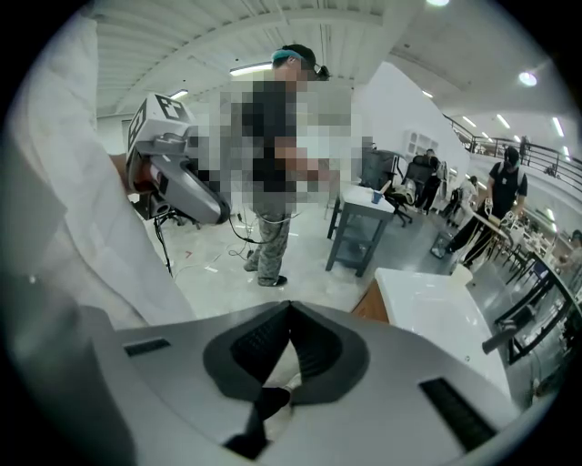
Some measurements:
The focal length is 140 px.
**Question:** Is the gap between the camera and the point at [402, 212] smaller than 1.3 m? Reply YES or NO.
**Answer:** NO

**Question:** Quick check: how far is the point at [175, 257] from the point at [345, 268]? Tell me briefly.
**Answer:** About 2.02 m, straight-line.

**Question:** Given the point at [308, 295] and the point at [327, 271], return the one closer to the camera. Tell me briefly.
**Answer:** the point at [308, 295]

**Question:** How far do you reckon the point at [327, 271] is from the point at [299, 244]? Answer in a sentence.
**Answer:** I get 0.54 m.

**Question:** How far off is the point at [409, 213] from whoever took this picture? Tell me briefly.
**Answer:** Somewhere near 2.41 m.

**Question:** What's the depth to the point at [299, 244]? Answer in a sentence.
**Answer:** The camera is 1.77 m from the point at [299, 244].

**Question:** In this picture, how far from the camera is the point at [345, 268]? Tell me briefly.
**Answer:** Somewhere near 1.45 m.

